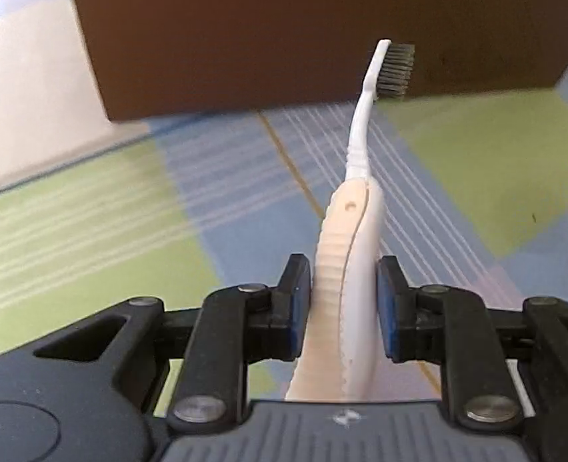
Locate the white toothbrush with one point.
(356,187)
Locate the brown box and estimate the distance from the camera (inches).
(343,48), 10.9 inches
